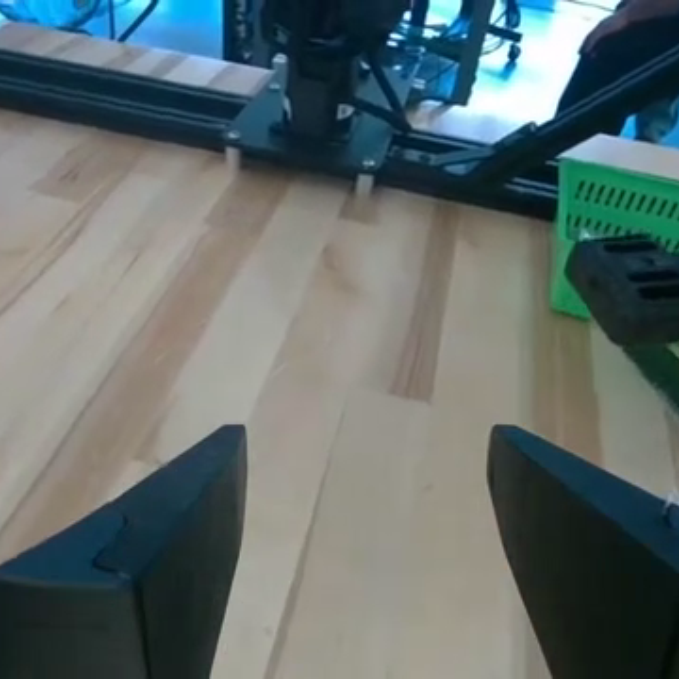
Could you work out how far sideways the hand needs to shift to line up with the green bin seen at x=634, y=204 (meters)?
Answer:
Best guess: 0.208 m right.
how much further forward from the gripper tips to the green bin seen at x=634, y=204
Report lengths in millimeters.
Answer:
That'd be 339 mm.
